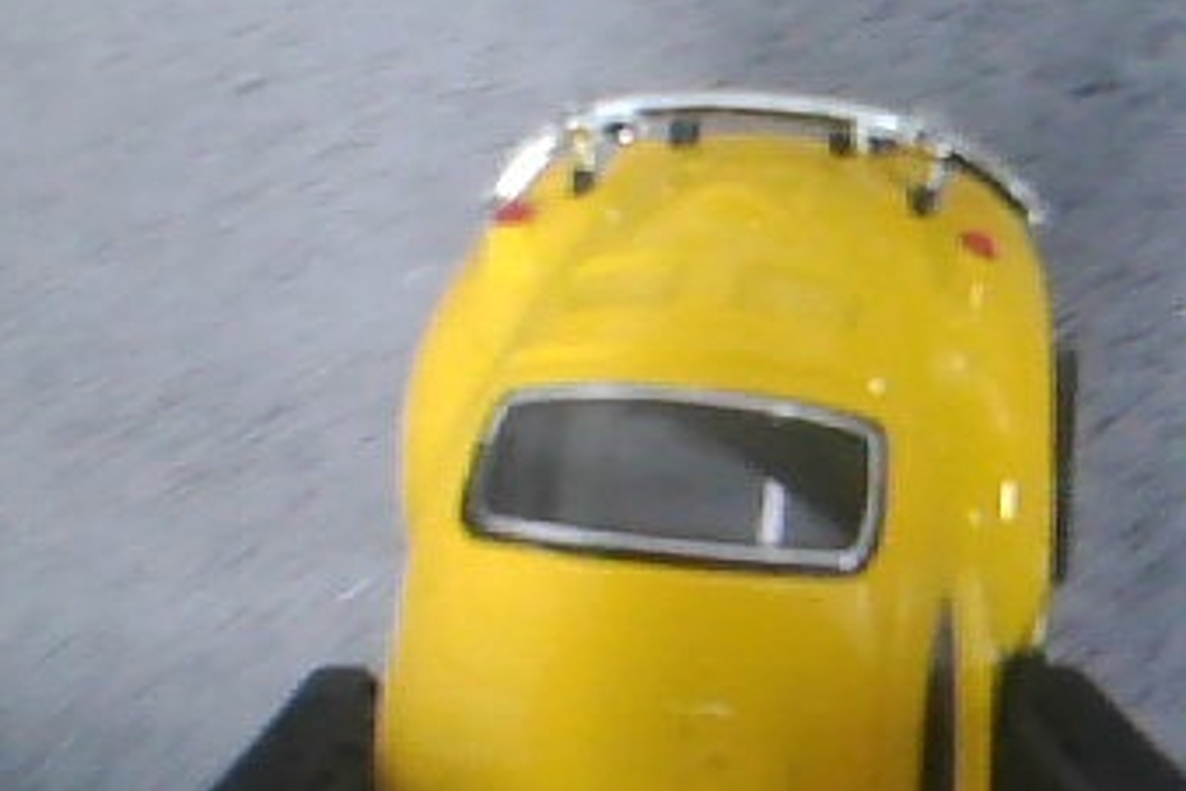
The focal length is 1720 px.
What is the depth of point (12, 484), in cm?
32.8
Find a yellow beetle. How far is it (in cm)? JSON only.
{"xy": [732, 425], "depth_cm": 9.8}
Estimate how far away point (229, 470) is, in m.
0.308
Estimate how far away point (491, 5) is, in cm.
28.8
